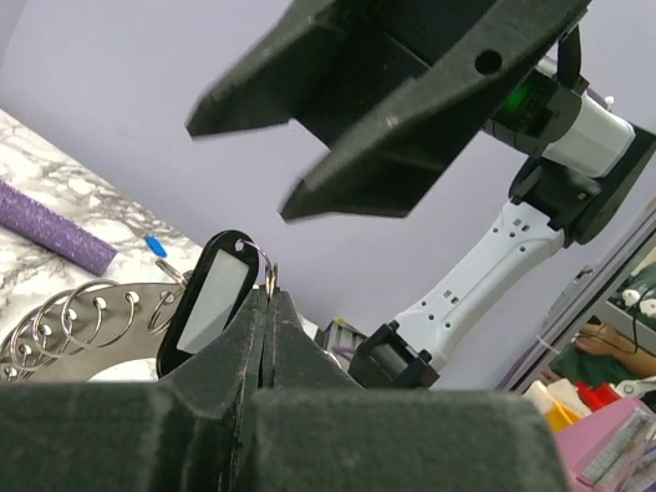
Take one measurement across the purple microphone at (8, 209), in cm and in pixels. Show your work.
Real size ≈ 4.1 cm
Endpoints: (1, 223), (18, 190)
Apparent size = √((18 - 1)² + (223 - 190)²) = 37 px
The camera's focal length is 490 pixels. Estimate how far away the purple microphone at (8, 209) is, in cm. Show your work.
Depth = focal length · real size / apparent size = 490 · 4.1 / 37 = 54.3 cm
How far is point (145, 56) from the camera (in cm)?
81.6
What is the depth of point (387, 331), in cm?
52.0
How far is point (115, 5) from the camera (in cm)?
80.7
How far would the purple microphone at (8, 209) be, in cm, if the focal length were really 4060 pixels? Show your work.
Depth = focal length · real size / apparent size = 4060 · 4.1 / 37 = 449.9 cm
